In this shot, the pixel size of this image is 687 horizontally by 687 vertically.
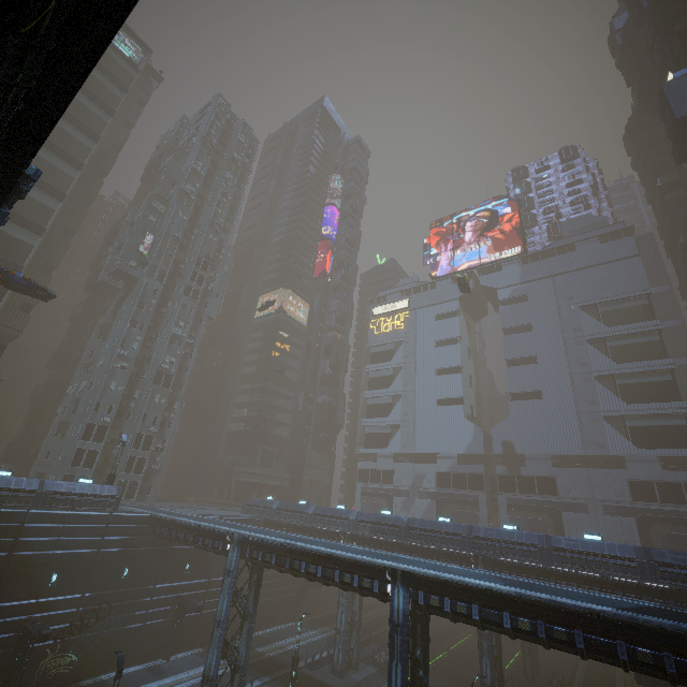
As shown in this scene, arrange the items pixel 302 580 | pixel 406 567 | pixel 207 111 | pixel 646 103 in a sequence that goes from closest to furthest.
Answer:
pixel 406 567, pixel 302 580, pixel 646 103, pixel 207 111

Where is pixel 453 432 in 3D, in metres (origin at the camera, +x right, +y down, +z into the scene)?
(19.16, 15.42, 59.81)

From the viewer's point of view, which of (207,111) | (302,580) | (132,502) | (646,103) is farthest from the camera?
(207,111)

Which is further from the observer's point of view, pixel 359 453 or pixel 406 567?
pixel 359 453

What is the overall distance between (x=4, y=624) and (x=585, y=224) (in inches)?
3532

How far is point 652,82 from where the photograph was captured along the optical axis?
51250mm

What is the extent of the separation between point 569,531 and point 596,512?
4285mm

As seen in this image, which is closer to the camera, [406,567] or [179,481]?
[406,567]

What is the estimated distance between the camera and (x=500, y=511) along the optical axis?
168ft

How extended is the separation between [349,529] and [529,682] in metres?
23.9

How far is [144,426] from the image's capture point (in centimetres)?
4728

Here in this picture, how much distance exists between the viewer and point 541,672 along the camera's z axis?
124 ft

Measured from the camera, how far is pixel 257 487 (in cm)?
6091

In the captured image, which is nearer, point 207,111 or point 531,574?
point 531,574

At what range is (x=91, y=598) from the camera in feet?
93.6

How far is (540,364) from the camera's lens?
5591cm

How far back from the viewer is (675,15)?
39250mm

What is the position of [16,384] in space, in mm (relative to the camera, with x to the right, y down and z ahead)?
(-69761, 8820, 73312)

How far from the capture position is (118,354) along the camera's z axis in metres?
46.2

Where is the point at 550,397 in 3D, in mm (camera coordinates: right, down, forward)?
(32033, 8404, 53250)

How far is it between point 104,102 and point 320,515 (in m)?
67.7

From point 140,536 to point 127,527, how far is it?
171 cm

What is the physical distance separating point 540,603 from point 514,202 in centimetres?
7364
